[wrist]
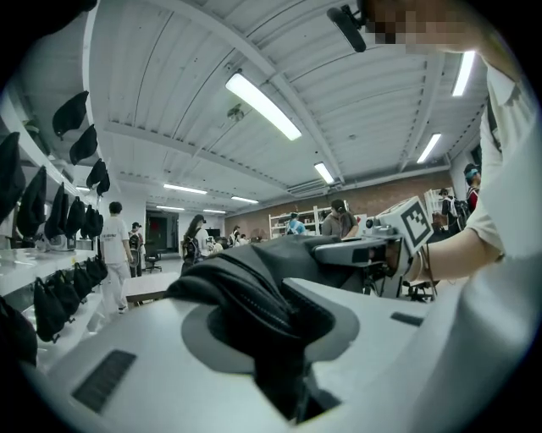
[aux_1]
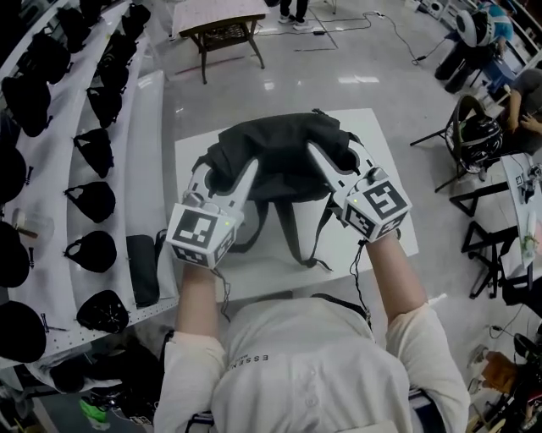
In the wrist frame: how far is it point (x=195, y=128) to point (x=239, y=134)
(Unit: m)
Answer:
About 0.77m, straight-line.
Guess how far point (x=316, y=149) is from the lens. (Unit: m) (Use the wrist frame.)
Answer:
I'd estimate 2.53m.
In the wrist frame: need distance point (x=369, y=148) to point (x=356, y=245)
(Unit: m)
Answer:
3.45m or so.
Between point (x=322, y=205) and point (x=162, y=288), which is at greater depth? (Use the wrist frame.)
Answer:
Farther: point (x=322, y=205)
